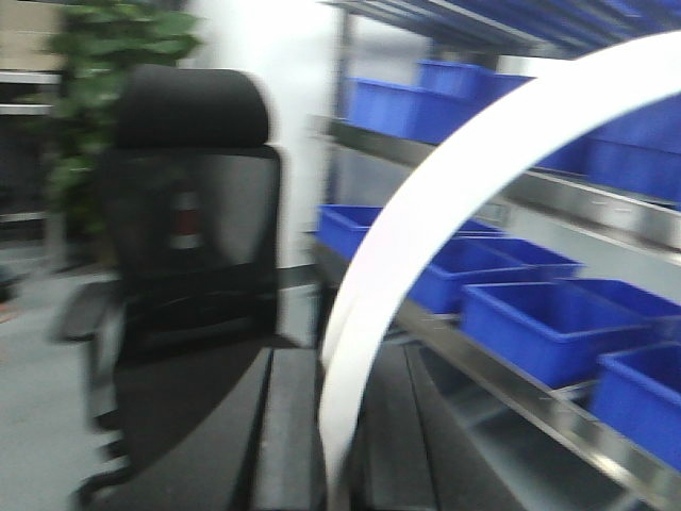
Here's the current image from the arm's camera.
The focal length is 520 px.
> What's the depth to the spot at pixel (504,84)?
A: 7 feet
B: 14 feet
A: 7 feet
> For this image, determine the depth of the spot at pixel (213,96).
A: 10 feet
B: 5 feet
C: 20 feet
B: 5 feet
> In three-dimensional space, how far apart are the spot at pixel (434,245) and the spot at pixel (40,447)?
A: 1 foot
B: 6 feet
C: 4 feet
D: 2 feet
B: 6 feet
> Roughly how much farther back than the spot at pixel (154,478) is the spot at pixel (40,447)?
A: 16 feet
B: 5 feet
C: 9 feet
B: 5 feet
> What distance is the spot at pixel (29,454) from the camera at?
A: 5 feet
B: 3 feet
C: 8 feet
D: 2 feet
A: 5 feet
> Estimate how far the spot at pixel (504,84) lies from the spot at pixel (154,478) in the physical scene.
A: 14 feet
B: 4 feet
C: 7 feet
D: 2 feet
C: 7 feet
